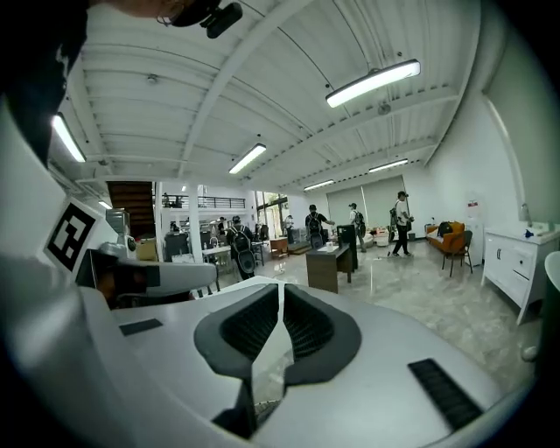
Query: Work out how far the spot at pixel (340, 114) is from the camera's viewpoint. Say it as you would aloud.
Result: One hundred eighty centimetres
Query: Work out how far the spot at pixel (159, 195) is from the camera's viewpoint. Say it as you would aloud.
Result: Three hundred three centimetres
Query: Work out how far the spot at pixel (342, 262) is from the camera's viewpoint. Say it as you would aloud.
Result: Two hundred twenty-nine centimetres
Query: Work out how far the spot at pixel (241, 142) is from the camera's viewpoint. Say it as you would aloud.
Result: Two hundred forty-two centimetres
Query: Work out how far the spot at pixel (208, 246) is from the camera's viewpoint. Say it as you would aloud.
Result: Three hundred fifty-seven centimetres
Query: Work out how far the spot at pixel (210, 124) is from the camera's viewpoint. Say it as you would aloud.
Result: One hundred seventy-seven centimetres
